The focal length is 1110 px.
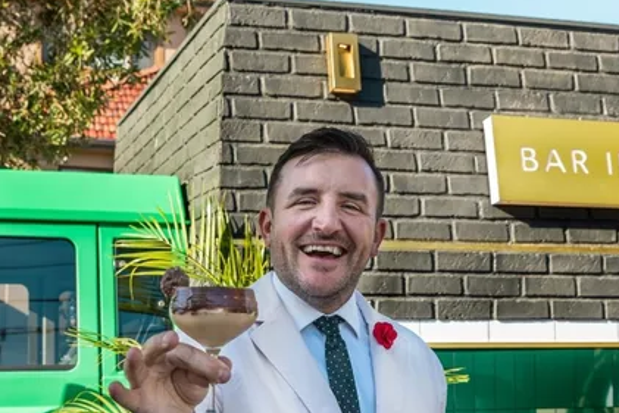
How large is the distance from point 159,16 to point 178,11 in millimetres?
488

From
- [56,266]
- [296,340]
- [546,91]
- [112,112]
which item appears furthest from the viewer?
[112,112]

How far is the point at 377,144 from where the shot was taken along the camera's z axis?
480cm

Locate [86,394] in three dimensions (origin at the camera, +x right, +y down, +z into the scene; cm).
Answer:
(-87, 73, 423)

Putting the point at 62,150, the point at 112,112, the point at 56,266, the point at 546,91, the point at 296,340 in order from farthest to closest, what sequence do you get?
the point at 112,112 > the point at 62,150 > the point at 546,91 > the point at 56,266 > the point at 296,340

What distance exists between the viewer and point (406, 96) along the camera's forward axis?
4.92 metres

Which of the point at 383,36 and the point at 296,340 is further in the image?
the point at 383,36

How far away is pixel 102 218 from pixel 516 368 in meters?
1.84

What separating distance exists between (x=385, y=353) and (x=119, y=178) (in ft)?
8.99

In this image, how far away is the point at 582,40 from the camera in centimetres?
528

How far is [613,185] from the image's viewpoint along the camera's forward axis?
5060mm

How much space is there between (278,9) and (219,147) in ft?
2.31

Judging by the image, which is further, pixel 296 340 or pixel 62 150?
pixel 62 150

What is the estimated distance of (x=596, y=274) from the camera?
498 centimetres

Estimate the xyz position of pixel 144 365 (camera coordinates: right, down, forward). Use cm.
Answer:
(-25, 24, 168)

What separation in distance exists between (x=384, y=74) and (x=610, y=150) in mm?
1087

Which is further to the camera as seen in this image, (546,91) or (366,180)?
(546,91)

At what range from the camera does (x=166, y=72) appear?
18.8 feet

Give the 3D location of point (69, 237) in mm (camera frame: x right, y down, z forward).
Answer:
(-962, 123, 4402)

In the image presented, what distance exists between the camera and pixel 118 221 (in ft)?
14.7

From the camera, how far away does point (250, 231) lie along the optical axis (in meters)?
4.46

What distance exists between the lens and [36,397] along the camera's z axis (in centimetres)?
421

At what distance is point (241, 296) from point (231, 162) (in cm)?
275
